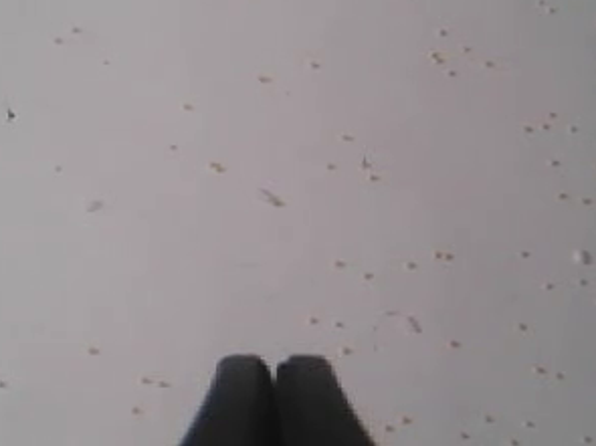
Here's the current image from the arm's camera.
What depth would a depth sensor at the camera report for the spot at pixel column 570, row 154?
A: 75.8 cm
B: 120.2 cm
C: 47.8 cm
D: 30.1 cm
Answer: D
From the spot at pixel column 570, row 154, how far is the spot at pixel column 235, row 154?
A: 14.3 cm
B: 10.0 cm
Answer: B
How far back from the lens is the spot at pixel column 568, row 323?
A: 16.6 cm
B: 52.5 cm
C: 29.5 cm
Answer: C
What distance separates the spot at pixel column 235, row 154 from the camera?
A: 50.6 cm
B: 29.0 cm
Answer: B
